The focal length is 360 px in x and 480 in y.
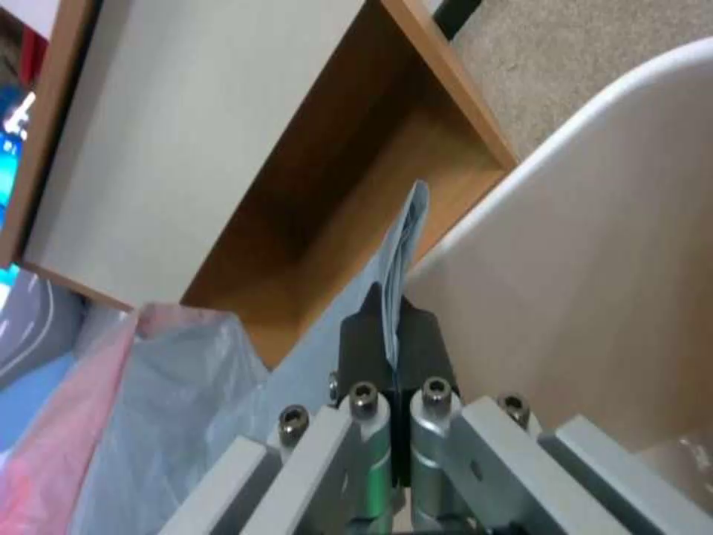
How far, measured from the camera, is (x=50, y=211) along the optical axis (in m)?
0.350

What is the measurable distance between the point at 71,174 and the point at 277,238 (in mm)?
389

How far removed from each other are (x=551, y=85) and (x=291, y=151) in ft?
1.499

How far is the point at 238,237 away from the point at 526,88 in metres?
0.485

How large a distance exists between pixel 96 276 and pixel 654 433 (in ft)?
1.799

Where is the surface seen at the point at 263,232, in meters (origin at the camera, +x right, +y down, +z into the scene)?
(-0.176, -0.052, 0.681)

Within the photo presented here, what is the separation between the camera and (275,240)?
694mm

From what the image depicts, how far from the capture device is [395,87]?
25.67 inches

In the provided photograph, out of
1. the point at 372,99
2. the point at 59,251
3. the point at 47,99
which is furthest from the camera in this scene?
the point at 372,99

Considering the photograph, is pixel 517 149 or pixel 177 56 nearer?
pixel 177 56

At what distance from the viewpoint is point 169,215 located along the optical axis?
38.1cm

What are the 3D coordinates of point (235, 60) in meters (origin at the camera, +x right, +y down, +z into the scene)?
(-0.105, -0.135, 0.309)

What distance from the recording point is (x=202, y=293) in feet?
1.669

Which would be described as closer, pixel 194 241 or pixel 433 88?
pixel 194 241

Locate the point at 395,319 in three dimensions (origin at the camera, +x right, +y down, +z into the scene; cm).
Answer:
(1.3, 1.2, 11.9)

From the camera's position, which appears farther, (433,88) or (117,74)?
(433,88)

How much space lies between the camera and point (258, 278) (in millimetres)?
611

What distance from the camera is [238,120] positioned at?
1.112 ft

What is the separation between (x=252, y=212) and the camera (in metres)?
0.684

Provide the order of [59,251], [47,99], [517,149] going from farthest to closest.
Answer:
[517,149]
[59,251]
[47,99]

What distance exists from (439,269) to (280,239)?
21.42 inches

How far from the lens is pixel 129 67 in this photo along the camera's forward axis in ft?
0.963

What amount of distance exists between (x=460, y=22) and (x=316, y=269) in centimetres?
43.3
